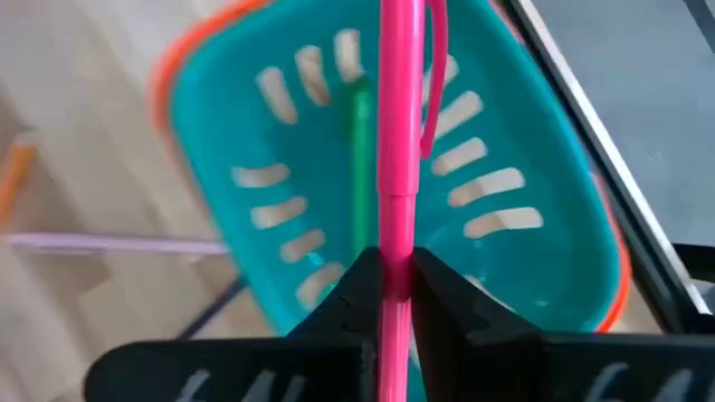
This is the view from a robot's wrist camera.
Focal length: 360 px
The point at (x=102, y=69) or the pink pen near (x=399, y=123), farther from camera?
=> point at (x=102, y=69)
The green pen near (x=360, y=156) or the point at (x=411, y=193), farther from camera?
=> green pen near (x=360, y=156)
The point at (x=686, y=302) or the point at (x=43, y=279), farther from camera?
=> point at (x=686, y=302)
